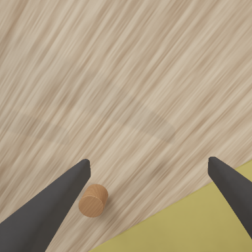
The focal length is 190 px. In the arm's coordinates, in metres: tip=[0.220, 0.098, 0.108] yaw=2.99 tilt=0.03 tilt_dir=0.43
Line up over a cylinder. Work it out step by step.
Cylinder: pixel (93, 200)
Where the gripper would land: (149, 147)
Offset right in the picture ≈ -0.054 m
Offset up in the picture ≈ -0.046 m
Picture right, in the arm's axes = (cos(yaw), sin(yaw)) = (cos(2.99), sin(2.99)) = (-0.989, 0.151)
Picture up, in the arm's axes = (-sin(yaw), cos(yaw)) = (-0.151, -0.989)
Move = offset right · picture right + offset up · picture up = -0.054 · (-0.989, 0.151) + (-0.046) · (-0.151, -0.989) = (0.060, 0.037) m
Target = tip + move = (0.220, 0.098) + (0.060, 0.037) = (0.280, 0.135) m
Distance to move = √(0.060² + 0.037²) = 0.070 m
Lined up to begin with (within 0.02 m)? 0.070 ≥ 0.02, so no
